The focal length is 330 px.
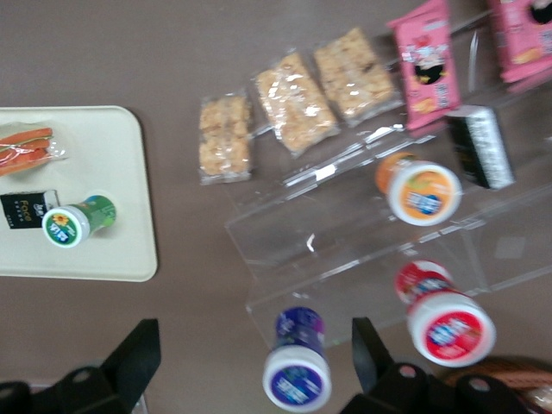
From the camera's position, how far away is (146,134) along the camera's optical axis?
463mm

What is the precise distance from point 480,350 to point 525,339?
33.5 centimetres

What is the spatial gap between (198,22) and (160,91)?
10.1cm

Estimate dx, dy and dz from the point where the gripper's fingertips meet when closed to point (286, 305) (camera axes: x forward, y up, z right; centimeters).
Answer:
(19.5, -5.0, 1.7)

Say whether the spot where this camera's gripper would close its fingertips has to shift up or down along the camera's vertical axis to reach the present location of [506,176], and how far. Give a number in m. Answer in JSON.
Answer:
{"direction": "up", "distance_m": 0.081}

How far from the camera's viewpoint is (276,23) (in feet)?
1.338

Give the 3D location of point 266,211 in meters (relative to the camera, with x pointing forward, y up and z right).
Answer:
(0.474, -0.006, -0.018)

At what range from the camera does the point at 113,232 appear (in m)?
0.509

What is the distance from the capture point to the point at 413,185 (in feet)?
0.914

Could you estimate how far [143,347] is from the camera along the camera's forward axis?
0.406 feet

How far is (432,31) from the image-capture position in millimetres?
335

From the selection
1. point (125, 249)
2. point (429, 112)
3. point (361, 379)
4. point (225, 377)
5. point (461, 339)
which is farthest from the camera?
point (225, 377)

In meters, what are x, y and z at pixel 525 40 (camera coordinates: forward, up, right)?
(0.331, 0.167, 0.247)

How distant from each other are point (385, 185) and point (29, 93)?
19.56 inches

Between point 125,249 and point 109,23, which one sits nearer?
point 109,23

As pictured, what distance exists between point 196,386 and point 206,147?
1.397 feet

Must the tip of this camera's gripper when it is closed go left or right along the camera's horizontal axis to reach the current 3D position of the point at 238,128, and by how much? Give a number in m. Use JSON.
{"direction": "left", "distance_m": 0.042}

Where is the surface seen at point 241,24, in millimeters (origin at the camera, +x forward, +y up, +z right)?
(412, 229, -48)

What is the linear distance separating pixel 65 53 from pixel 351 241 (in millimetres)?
468

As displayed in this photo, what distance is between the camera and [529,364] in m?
0.500

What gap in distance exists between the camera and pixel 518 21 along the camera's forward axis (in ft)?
1.072

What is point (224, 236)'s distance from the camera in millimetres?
493

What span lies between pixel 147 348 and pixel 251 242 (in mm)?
363

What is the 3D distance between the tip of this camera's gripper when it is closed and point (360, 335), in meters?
0.052

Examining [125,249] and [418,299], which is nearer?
[418,299]

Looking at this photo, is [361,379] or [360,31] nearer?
[361,379]

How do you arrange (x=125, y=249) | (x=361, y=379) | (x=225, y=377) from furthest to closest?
(x=225, y=377) > (x=125, y=249) > (x=361, y=379)
